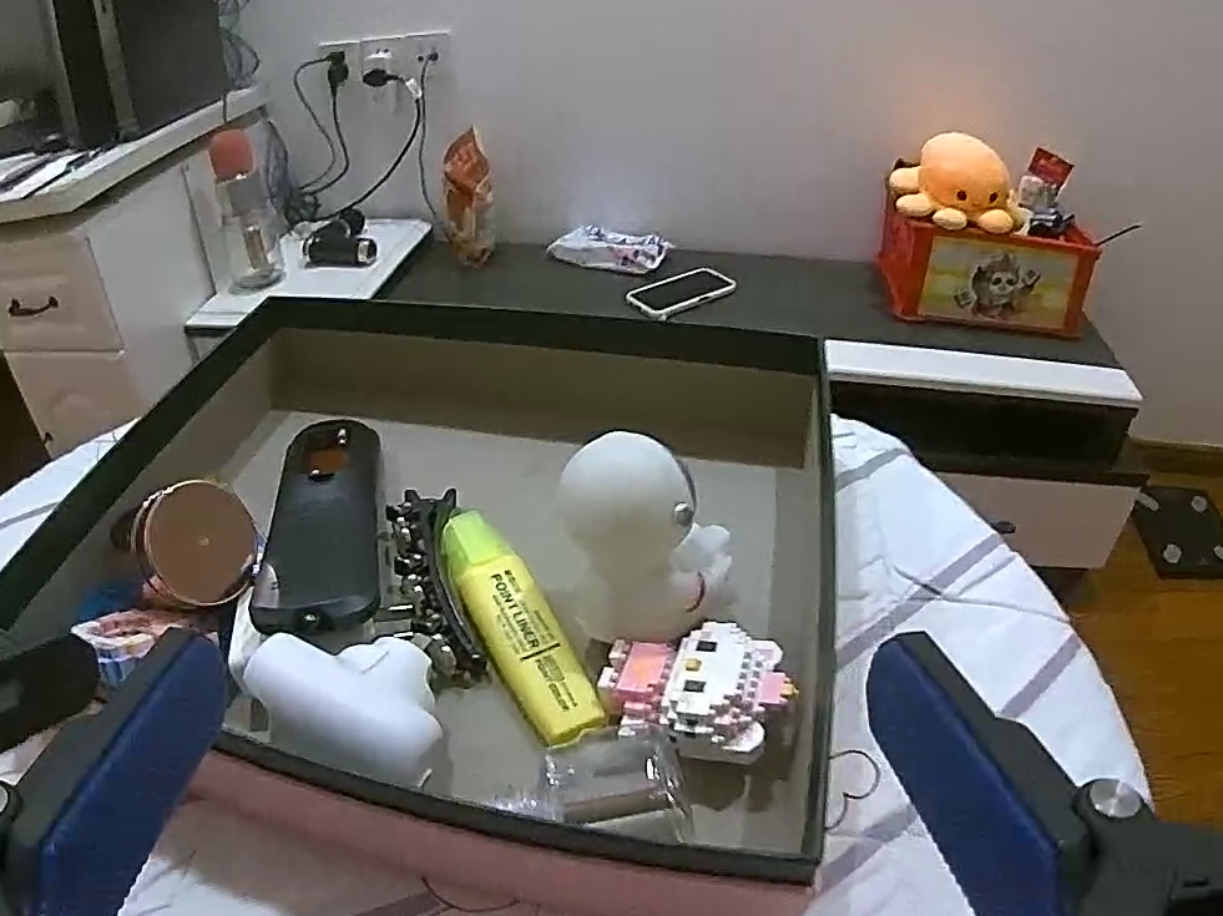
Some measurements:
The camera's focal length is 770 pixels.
If a crop box centered on the white figurine were slid until it was centered on the orange plush, would it slide left or right? right
To bring the white figurine horizontally closer to the orange plush, is moving it rightward in the image the wrong way? no
